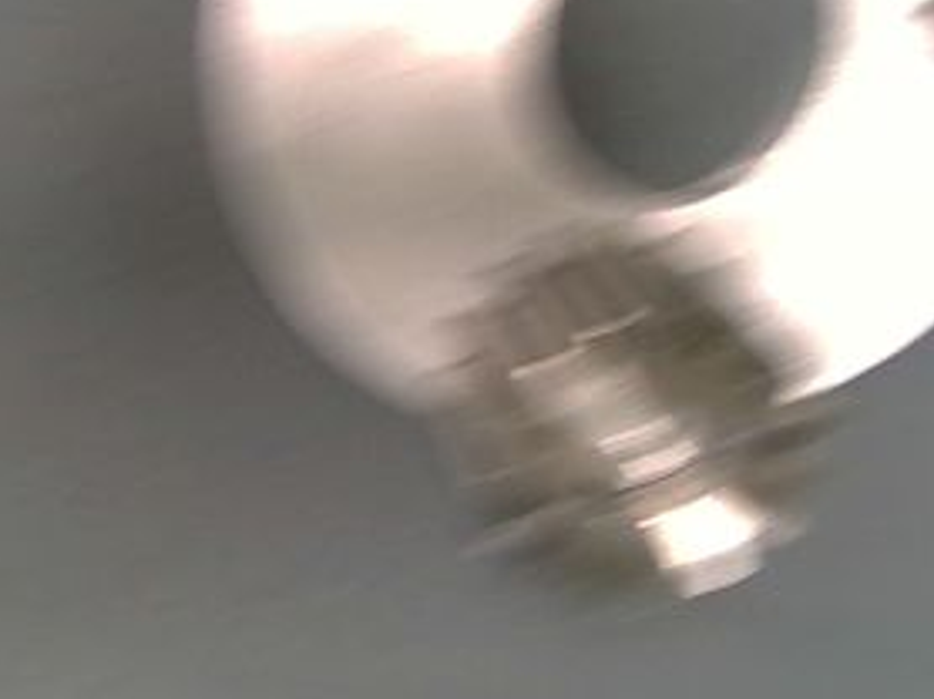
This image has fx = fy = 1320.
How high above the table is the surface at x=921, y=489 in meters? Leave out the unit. 0.000
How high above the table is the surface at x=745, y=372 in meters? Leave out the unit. 0.032
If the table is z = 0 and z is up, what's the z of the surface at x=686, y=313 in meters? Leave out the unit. 0.019
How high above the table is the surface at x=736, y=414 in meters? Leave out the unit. 0.039
